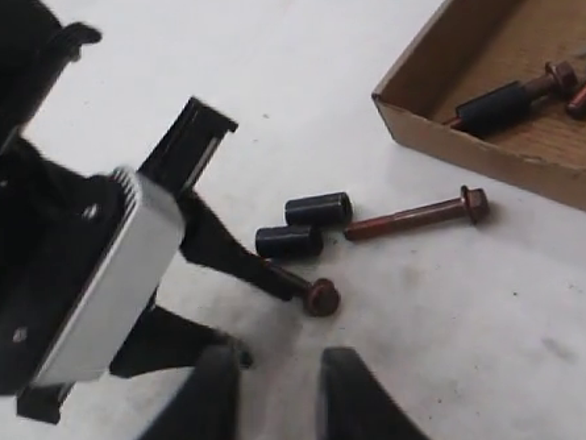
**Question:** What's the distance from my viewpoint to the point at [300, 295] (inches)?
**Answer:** about 13.0 inches

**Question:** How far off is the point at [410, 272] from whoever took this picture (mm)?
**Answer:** about 324 millimetres

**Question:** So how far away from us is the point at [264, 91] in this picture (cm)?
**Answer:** about 45.4 centimetres

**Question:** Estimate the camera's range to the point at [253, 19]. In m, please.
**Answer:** about 0.510 metres

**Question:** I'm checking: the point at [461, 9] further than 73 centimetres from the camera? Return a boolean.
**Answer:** false

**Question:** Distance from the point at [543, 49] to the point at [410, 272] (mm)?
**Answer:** about 152 millimetres

